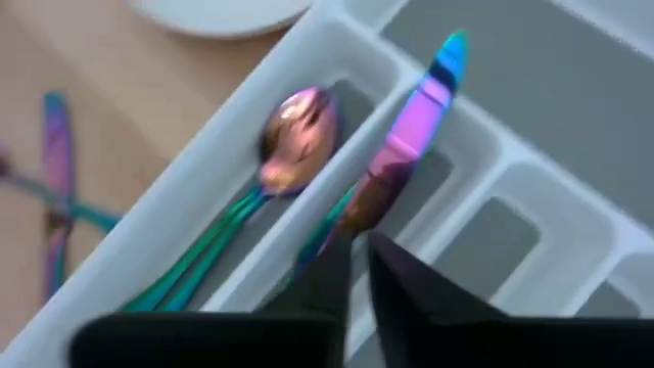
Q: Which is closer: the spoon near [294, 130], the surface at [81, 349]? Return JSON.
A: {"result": "surface at [81, 349]"}
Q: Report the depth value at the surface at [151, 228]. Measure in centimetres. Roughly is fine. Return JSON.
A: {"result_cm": 18}
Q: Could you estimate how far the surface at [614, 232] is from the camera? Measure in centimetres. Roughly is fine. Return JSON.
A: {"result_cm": 15}
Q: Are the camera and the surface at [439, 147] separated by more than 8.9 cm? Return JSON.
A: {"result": true}
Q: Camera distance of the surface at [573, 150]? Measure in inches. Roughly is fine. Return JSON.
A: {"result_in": 7}
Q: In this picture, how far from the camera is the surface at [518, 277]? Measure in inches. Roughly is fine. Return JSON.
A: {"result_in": 7}
